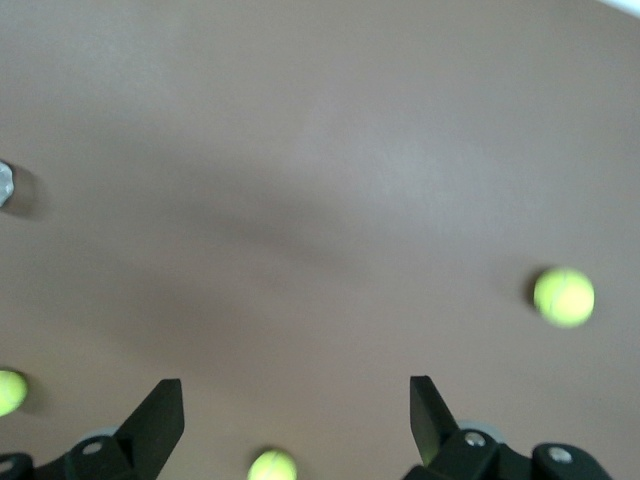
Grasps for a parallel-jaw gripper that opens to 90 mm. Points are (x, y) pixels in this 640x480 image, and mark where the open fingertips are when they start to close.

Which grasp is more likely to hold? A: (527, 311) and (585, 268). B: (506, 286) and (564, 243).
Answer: A

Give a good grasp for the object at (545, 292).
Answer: [[538, 319], [577, 265]]

